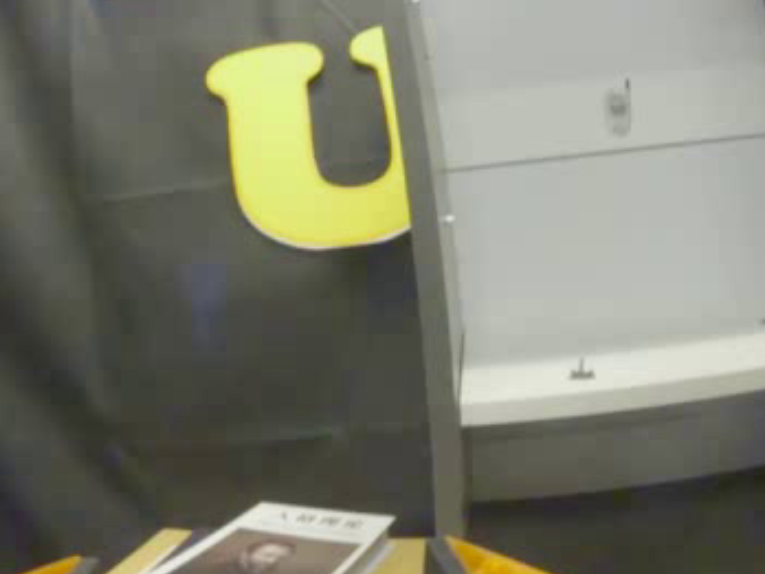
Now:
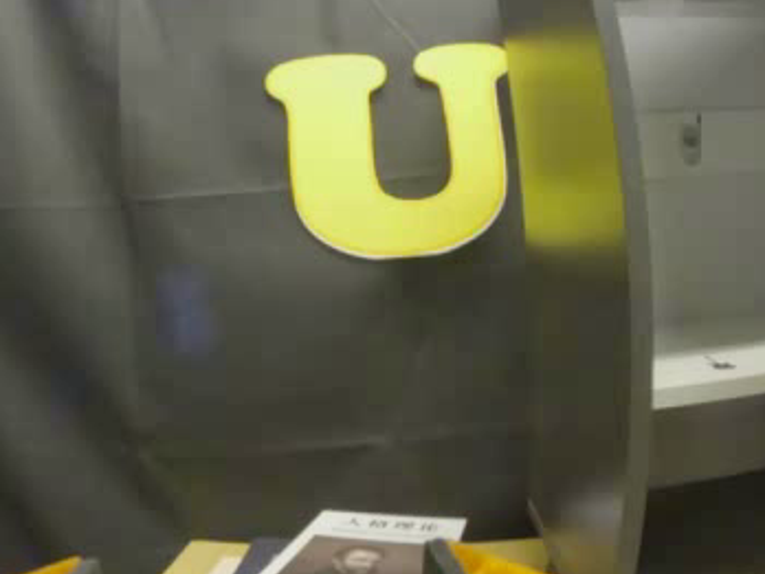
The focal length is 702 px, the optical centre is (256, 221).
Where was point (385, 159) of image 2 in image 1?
[324, 147]
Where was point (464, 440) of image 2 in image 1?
[411, 433]
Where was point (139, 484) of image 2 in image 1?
[112, 476]
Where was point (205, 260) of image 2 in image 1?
[156, 258]
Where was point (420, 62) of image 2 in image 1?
[357, 46]
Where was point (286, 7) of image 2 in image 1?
[228, 1]
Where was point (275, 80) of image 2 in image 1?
[215, 75]
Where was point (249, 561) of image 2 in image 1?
[175, 552]
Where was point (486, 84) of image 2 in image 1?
hidden
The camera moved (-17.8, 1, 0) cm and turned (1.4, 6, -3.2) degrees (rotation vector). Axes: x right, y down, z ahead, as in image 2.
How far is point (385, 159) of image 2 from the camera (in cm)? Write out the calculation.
Same point in image 1: (324, 147)
Lens distortion: too large to triangulate
Estimated depth ~ 95.0 cm
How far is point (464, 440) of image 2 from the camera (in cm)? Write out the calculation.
Same point in image 1: (411, 433)
Lens distortion: too large to triangulate
Estimated depth ~ 89.4 cm
